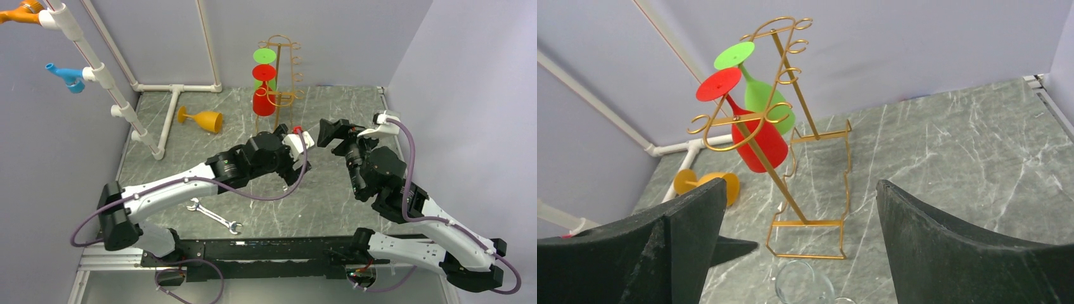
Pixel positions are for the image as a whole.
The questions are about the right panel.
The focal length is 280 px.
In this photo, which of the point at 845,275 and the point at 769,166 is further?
the point at 845,275

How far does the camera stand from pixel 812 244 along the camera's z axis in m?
0.56

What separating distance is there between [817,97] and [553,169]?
70.4 cm

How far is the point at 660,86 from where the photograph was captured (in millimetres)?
790

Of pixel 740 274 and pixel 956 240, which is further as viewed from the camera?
pixel 740 274

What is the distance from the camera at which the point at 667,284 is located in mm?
91

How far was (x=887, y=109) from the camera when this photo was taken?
74.8 centimetres

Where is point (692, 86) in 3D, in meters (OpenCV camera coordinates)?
(-0.334, -0.184, 0.775)

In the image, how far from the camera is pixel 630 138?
2.978 ft

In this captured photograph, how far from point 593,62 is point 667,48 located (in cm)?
23.7

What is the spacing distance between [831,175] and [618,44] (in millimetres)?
637

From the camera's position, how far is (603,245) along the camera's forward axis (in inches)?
2.50

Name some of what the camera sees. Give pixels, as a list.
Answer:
- wine glass rack [806, 222]

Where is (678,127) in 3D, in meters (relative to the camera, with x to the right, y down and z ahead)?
(-0.434, -0.078, 0.902)

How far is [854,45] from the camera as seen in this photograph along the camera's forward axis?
65.6 cm

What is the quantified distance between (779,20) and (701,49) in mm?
219

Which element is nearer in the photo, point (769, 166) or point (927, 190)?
point (769, 166)

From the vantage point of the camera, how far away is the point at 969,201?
514 millimetres
